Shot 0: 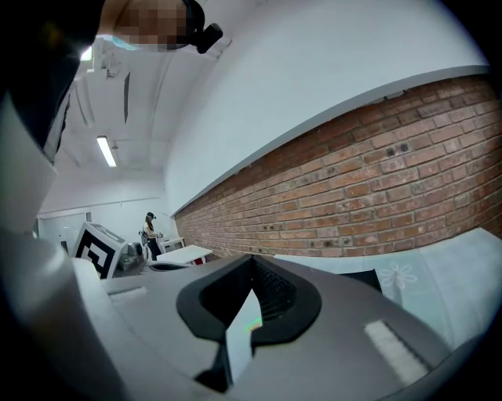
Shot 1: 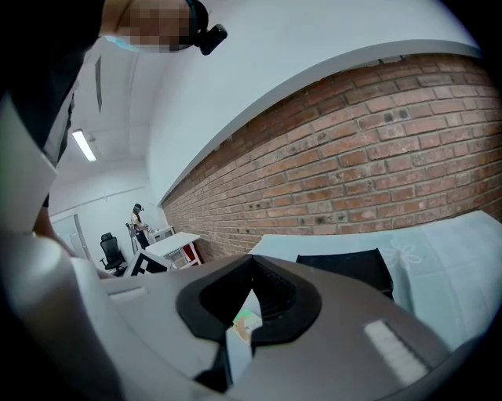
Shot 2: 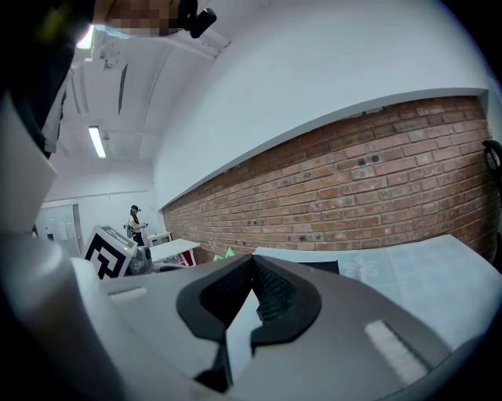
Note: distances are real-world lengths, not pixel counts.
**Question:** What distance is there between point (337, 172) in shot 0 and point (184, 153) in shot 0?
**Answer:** 1.86 m or so.

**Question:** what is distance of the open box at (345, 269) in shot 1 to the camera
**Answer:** Somewhere near 0.22 m.

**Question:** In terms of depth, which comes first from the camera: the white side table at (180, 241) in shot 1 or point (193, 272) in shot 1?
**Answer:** Closer: point (193, 272) in shot 1

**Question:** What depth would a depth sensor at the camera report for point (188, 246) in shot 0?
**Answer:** 1.64 m from the camera.

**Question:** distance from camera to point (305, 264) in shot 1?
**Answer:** Maybe 0.30 m.

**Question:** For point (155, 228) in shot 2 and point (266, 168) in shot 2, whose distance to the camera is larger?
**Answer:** Point (155, 228) in shot 2.

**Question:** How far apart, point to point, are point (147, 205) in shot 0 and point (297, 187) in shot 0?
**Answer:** Roughly 4.43 m.

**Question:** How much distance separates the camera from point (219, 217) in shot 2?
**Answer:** Approximately 1.16 m.

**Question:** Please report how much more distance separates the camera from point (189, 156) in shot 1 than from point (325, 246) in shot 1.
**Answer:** Around 0.41 m deeper.

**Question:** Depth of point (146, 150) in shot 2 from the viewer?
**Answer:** Estimated at 2.65 m.

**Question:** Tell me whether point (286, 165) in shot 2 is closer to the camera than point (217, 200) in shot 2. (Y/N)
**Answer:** Y

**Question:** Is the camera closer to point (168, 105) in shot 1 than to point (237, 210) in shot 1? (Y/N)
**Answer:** N

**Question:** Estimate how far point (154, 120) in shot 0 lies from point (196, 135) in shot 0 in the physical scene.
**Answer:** Just about 1.59 m.

